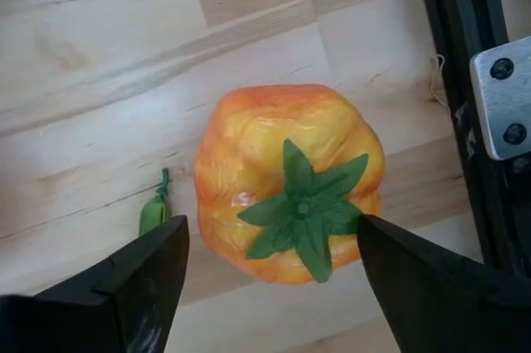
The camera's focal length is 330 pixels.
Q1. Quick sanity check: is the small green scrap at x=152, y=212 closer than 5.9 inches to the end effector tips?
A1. yes

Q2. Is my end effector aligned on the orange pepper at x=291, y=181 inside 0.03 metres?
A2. yes

